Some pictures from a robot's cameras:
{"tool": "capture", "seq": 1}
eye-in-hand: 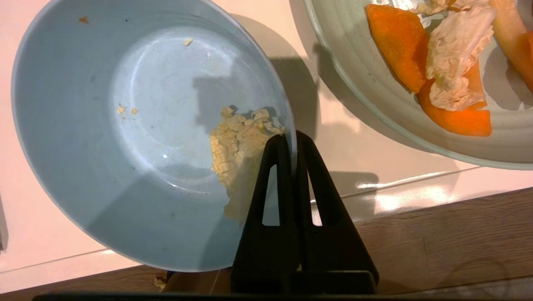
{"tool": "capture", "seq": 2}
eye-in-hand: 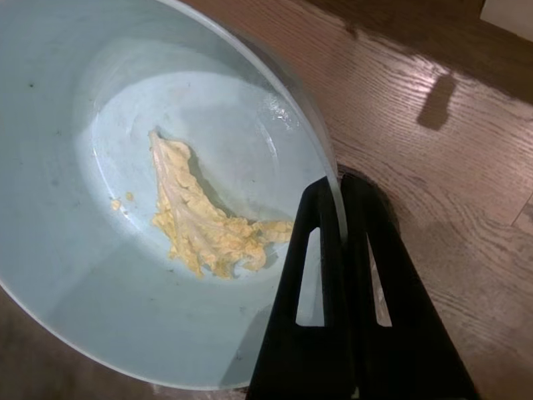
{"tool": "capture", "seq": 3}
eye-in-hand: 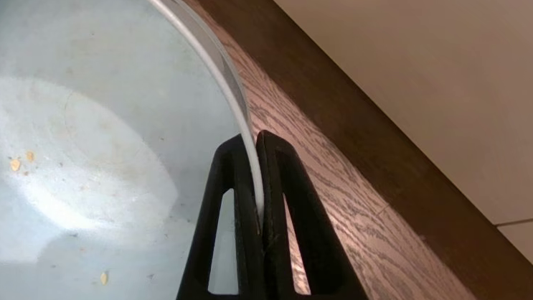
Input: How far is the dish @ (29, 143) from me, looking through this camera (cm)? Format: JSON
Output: {"answer_cm": 15.4}
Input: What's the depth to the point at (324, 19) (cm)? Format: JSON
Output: {"answer_cm": 60.3}
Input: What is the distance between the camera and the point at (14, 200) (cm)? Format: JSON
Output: {"answer_cm": 15.2}
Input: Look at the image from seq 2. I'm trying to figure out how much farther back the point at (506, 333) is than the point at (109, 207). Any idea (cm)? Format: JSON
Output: {"answer_cm": 43.0}
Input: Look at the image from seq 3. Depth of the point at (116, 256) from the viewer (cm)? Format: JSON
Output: {"answer_cm": 15.7}
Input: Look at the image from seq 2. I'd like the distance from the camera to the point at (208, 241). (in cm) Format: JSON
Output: {"answer_cm": 16.7}
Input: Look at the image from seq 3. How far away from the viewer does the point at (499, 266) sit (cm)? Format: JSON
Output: {"answer_cm": 71.9}
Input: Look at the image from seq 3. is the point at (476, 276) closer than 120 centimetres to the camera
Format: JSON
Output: {"answer": true}
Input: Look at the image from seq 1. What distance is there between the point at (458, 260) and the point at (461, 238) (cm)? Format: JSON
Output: {"answer_cm": 5.7}
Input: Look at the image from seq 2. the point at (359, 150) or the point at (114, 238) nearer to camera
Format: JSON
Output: {"answer": "point at (114, 238)"}
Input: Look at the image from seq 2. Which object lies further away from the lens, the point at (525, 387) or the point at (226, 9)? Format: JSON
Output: {"answer": "point at (226, 9)"}
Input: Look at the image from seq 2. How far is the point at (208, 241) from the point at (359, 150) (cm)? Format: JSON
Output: {"answer_cm": 53.6}
